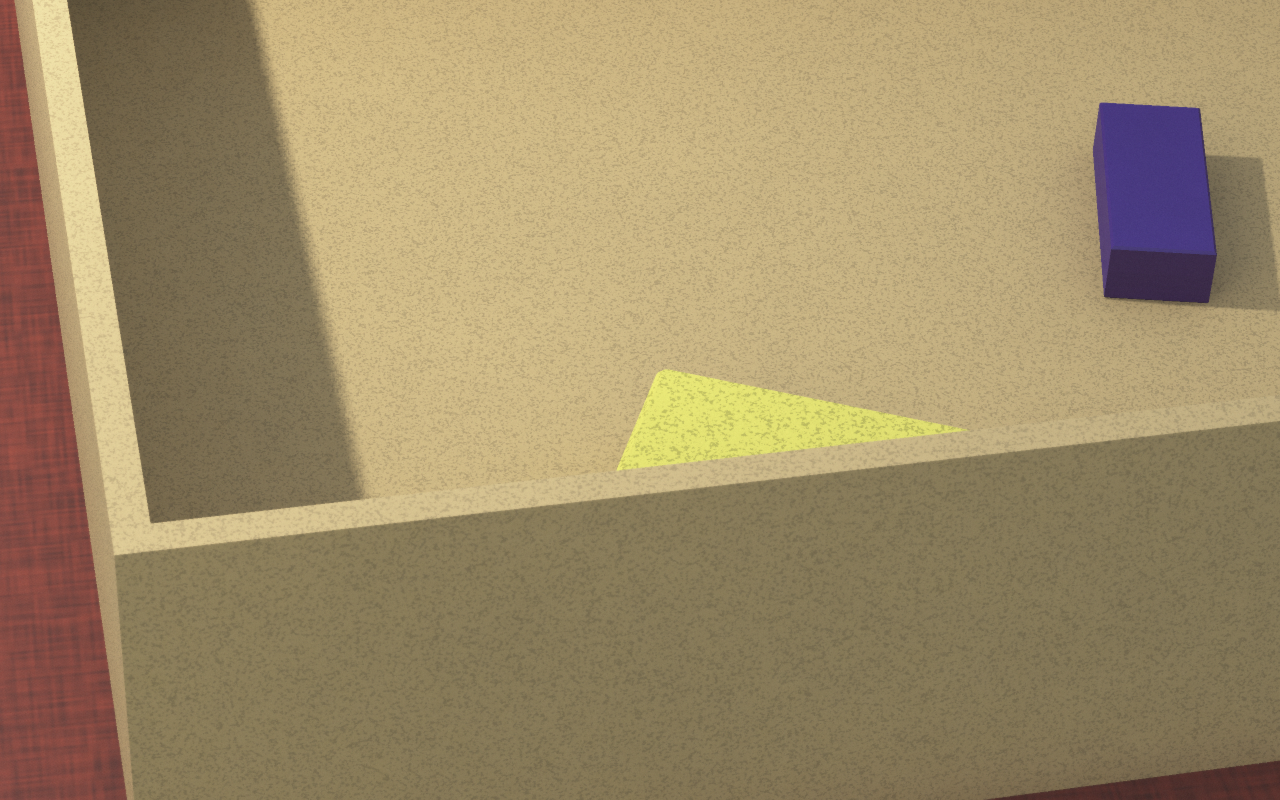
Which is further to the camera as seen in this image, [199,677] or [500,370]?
[500,370]

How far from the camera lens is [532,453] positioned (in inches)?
40.61

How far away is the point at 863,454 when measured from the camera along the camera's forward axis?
0.859 metres

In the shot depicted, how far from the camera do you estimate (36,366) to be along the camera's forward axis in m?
1.057

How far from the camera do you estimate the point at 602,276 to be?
109.2cm

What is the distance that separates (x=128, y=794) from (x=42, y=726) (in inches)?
1.79

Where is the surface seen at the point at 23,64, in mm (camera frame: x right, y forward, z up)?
(-196, 1168, 107)

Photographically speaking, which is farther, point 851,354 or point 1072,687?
point 851,354

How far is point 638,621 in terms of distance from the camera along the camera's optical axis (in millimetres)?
873

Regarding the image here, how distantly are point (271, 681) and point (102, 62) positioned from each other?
36.1 cm

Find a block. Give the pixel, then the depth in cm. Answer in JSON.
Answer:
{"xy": [1153, 203], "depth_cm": 109.7}

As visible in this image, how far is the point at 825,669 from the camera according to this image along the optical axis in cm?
89.7

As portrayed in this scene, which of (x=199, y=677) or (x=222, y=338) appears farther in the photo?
(x=222, y=338)

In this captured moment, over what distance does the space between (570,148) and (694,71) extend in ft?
0.190

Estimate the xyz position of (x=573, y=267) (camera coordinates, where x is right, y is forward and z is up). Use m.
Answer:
(-0.020, 1.095, 0.040)

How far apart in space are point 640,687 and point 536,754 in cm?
3.1

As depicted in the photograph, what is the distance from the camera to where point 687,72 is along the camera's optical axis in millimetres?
1173

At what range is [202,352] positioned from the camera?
1.060m
